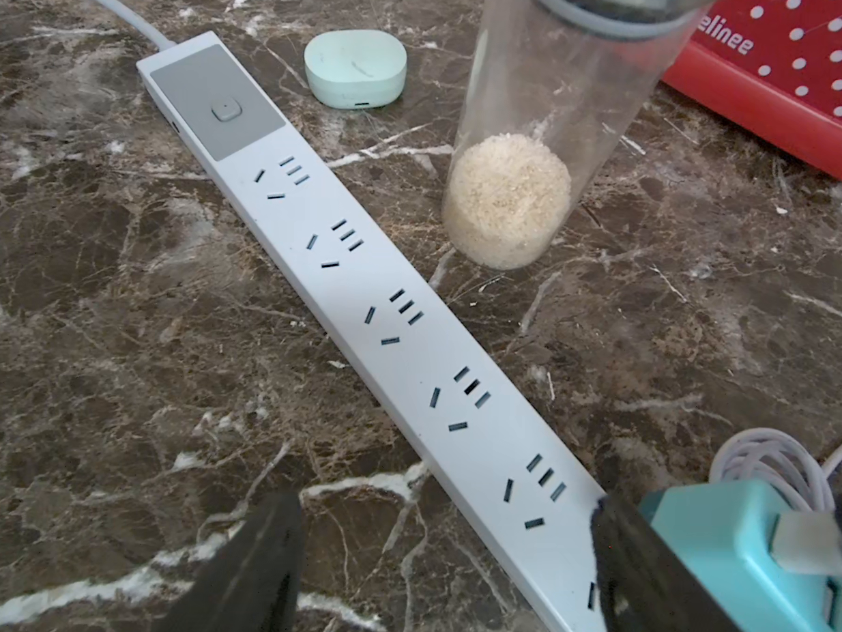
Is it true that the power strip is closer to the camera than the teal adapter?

no

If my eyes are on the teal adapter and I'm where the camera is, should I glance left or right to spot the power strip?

left

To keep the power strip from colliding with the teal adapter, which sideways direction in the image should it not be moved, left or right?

right

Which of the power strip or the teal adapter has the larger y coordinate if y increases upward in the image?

the power strip

